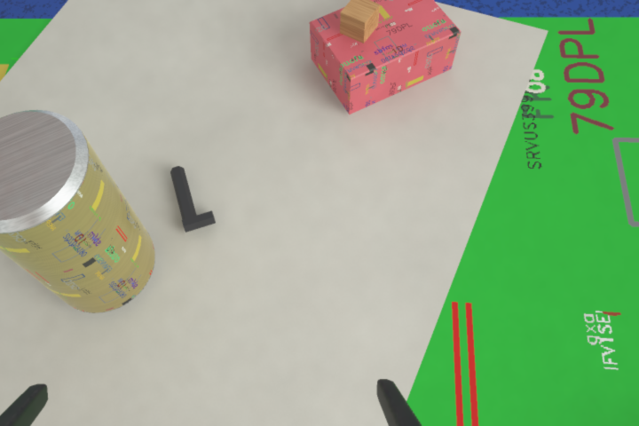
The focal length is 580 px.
Question: Does the hex key appear on the left or right relative to the tool tip? Tell me briefly.
Answer: It's left for the hex key.

Question: Along the direction of approach, how far does the box near (x=388, y=52) lie ahead of the tips? Roughly is fine. Tell me briefly.
Answer: About 291 millimeters, forward only.

Question: What's the remaining forward stroke to the block near (x=359, y=19)? Roughly is fine. Tell me briefly.
Answer: Roughly 285 millimeters ahead of the tips.

Question: Forward distance along the gripper's axis, fingertips to the hex key? Roughly is fine. Tell me briefly.
Answer: It's 273 millimeters.

Question: How far is it from the fingertips to the can? Roughly is fine. Tell me briefly.
Answer: Around 172 millimeters, I'd say.

